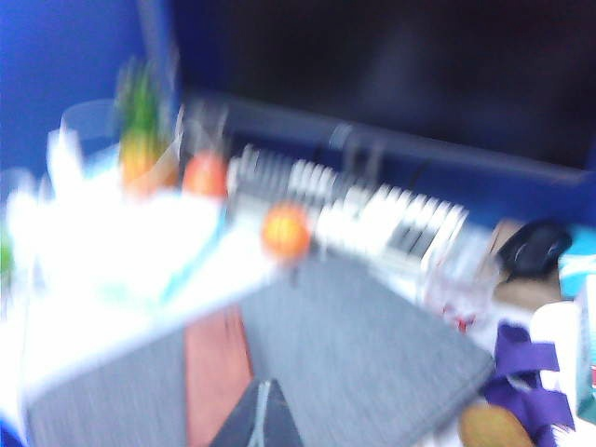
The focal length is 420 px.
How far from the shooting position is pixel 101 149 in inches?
34.05

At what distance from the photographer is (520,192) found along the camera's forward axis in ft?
2.083

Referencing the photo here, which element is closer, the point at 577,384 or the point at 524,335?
the point at 577,384

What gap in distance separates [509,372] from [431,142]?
11.19 inches

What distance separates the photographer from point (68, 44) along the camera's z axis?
0.743m

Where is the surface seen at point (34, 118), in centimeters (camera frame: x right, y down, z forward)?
(-46.7, -18.0, 74.1)

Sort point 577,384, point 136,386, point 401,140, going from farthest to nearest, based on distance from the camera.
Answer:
point 401,140, point 136,386, point 577,384

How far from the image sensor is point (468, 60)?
1.580ft

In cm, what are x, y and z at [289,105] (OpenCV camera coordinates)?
(-2.1, -17.3, 62.9)

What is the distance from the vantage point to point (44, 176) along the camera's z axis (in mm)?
786

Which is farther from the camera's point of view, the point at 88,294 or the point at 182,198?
the point at 182,198

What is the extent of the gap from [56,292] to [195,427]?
36.0 cm

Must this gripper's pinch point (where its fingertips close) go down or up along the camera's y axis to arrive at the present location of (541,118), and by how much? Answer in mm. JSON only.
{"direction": "up", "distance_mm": 152}

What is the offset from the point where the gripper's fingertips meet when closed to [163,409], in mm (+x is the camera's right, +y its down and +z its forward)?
(-125, 142, 312)

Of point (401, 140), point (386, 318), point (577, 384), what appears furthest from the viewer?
point (401, 140)

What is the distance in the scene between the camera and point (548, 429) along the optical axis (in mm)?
350

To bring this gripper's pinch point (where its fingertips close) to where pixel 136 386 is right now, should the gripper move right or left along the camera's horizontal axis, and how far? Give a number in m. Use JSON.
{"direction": "left", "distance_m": 0.161}

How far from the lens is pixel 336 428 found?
14.94 inches

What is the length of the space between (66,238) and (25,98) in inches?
9.77

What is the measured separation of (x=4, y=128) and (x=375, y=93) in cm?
61.1

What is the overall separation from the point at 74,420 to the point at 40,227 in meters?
0.407

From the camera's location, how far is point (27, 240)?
0.699m

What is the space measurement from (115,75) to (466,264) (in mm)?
727

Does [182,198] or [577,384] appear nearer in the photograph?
[577,384]

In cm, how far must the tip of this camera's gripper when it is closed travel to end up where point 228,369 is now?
32.8

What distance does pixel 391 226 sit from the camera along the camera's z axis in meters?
0.648

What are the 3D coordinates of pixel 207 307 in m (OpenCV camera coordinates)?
(-0.119, 0.106, 0.526)
